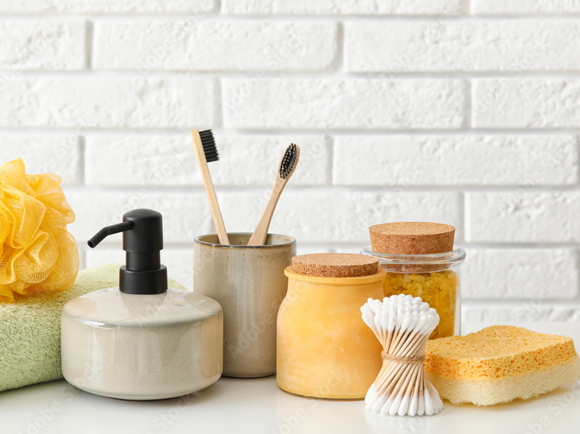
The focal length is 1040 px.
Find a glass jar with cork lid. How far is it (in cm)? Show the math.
Location: (328, 327)
Edges: (321, 397), (335, 254)
Apparent size = √((335 − 321)² + (397 − 254)²) = 144 px
Actual size ≈ 9.8 cm
Depth = focal length × actual size ÷ apparent size = 1040 × 9.8 ÷ 144 = 70.8 cm
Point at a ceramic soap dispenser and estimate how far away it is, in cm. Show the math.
Location: (142, 325)
Edges: (130, 211), (149, 399)
Apparent size = √((149 − 130)² + (399 − 211)²) = 189 px
Actual size ≈ 12.6 cm
Depth = focal length × actual size ÷ apparent size = 1040 × 12.6 ÷ 189 = 69.3 cm
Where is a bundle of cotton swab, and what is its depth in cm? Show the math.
Location: (401, 356)
Edges: (397, 295), (406, 413)
Apparent size = √((406 − 397)² + (413 − 295)²) = 118 px
Actual size ≈ 7.8 cm
Depth = focal length × actual size ÷ apparent size = 1040 × 7.8 ÷ 118 = 68.7 cm
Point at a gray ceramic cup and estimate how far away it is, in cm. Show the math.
Location: (245, 296)
Edges: (238, 233), (254, 377)
Apparent size = √((254 − 238)² + (377 − 233)²) = 145 px
Actual size ≈ 10.4 cm
Depth = focal length × actual size ÷ apparent size = 1040 × 10.4 ÷ 145 = 74.6 cm
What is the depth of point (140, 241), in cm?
72.5
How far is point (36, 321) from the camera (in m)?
0.735
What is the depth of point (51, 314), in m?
0.749
